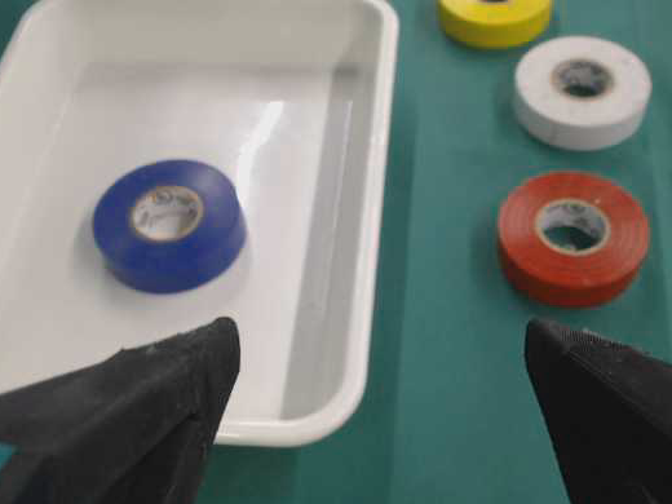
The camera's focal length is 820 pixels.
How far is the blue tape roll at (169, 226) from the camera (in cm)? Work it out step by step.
True size ≈ 7.2 cm
Opposite edges: (99, 247), (239, 206)
Size in the image = √((239 − 99)² + (247 − 206)²) = 146 px
Distance = focal length × true size / size in the image = 820 × 7.2 / 146 = 40.4 cm
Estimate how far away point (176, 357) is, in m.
0.135
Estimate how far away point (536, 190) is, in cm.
42.5
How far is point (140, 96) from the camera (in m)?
0.502
